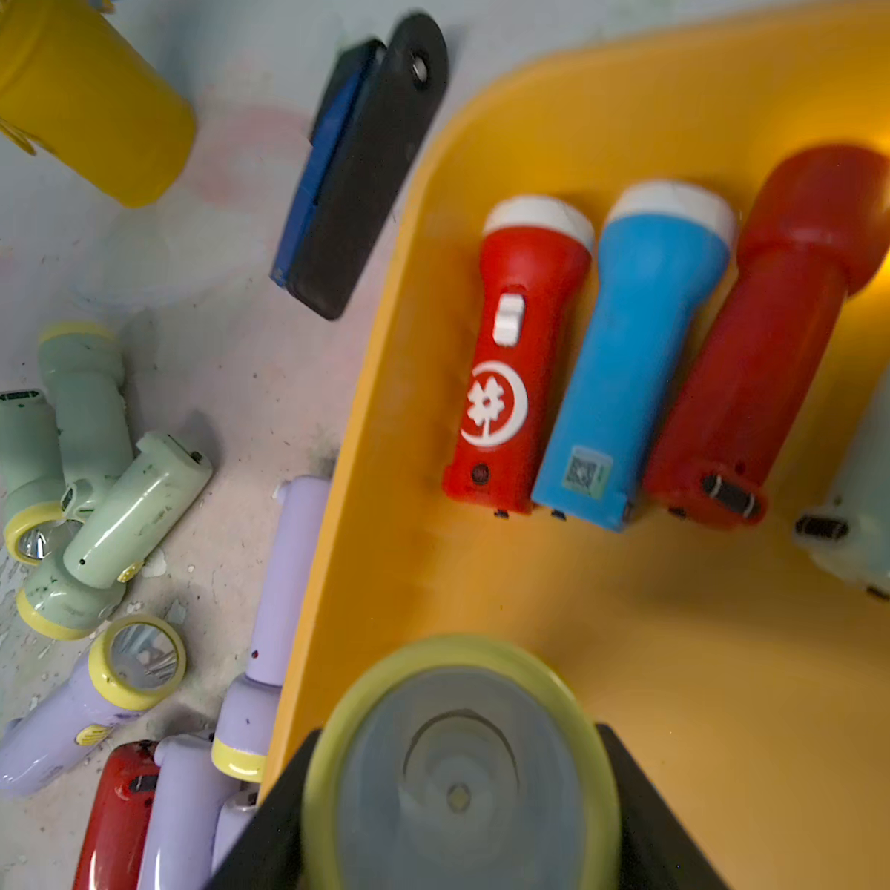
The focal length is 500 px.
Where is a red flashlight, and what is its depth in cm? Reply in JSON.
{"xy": [834, 202], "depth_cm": 16.1}
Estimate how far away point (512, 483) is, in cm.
19.8
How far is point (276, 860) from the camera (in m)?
0.065
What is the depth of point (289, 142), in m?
0.341
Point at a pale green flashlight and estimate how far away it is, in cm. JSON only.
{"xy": [72, 591], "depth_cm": 28.0}
